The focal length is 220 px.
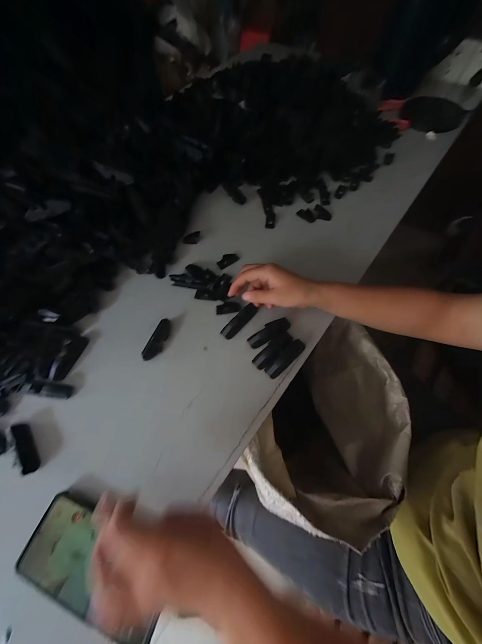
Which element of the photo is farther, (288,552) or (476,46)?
(476,46)

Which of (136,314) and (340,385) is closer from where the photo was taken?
(136,314)

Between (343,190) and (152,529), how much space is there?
0.641 meters

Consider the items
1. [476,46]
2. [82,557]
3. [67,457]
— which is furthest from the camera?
[476,46]

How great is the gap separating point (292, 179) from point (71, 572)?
28.05 inches

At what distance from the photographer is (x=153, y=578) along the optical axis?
0.185 meters

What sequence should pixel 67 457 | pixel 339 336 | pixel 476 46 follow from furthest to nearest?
pixel 476 46 > pixel 339 336 > pixel 67 457

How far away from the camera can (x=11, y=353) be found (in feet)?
1.157

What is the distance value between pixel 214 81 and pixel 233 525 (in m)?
0.943

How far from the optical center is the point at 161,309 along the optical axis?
0.393m

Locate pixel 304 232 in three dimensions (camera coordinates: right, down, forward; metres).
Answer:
(0.132, -0.186, 0.461)

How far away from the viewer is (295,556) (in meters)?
0.397

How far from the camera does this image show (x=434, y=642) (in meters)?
0.294

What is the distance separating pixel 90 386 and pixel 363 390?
48.4cm

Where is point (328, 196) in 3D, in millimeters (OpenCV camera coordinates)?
(191, -273, 486)

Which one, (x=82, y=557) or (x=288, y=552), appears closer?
(x=82, y=557)

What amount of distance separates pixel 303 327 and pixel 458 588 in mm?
334

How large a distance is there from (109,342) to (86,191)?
0.264 meters

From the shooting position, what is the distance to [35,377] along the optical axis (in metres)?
0.348

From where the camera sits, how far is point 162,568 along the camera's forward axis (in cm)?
19.0

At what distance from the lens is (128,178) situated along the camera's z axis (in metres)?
0.403

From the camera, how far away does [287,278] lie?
0.322 meters

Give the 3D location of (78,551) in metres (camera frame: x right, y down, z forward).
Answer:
(-0.180, 0.253, 0.251)
